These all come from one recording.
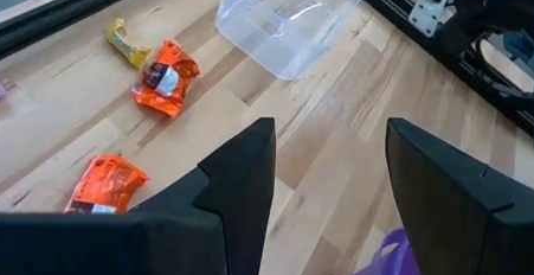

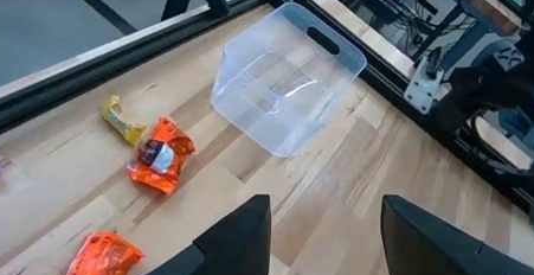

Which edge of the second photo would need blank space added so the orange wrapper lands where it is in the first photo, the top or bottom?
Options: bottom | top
bottom
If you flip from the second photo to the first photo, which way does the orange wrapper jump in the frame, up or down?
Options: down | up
up
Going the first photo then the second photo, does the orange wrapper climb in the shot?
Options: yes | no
no
